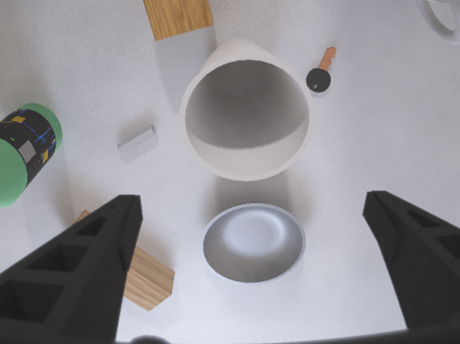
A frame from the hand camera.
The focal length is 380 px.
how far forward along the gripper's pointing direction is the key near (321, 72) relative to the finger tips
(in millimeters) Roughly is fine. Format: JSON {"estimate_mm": 196}
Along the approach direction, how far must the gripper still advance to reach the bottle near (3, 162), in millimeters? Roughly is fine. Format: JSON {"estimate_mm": 116}
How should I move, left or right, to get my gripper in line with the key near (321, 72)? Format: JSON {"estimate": "right"}
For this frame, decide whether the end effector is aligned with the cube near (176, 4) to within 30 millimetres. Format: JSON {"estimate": false}
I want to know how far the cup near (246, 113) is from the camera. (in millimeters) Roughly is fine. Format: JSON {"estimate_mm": 260}
